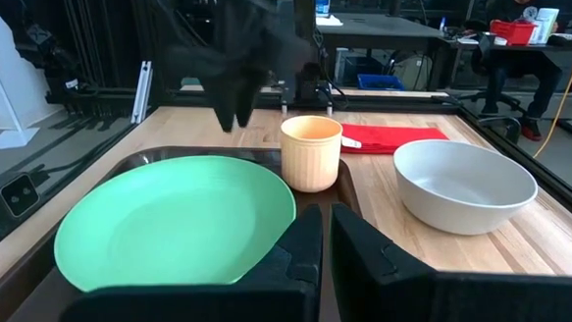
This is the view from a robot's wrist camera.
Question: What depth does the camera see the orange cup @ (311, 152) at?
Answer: 416 mm

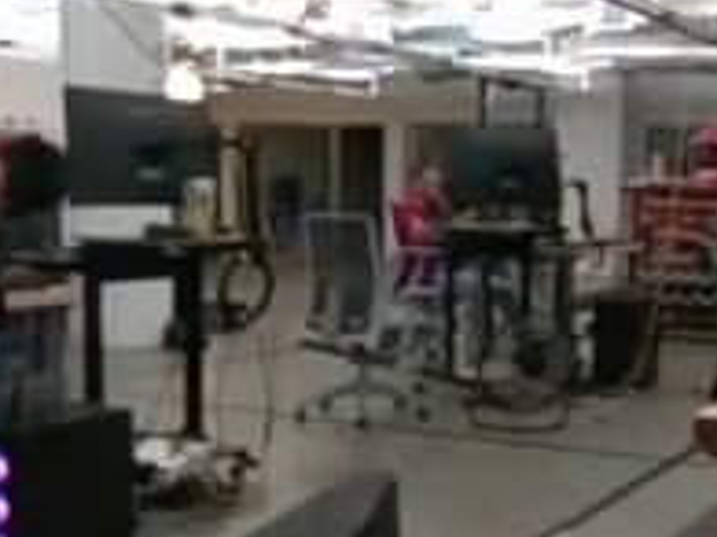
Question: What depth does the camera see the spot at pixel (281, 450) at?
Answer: 5116 mm

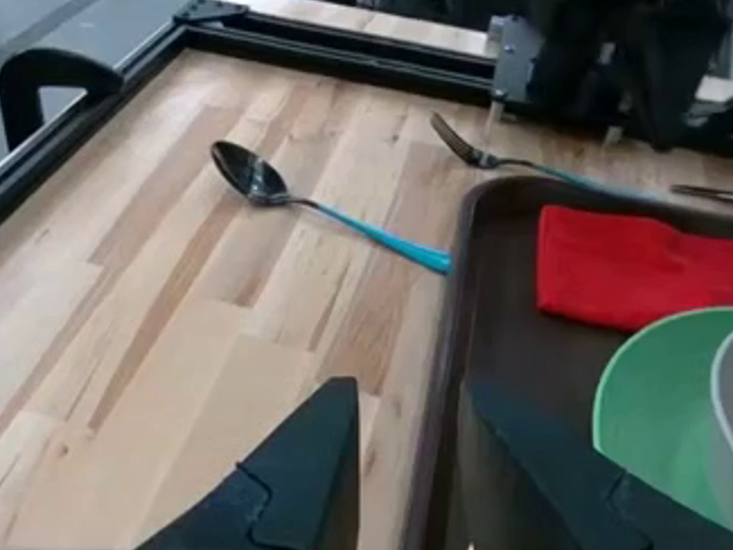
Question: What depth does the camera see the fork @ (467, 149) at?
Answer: 623 mm

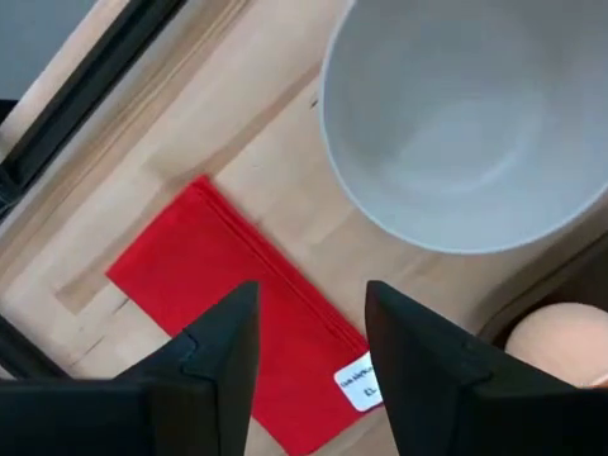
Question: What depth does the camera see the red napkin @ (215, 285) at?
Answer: 313 mm

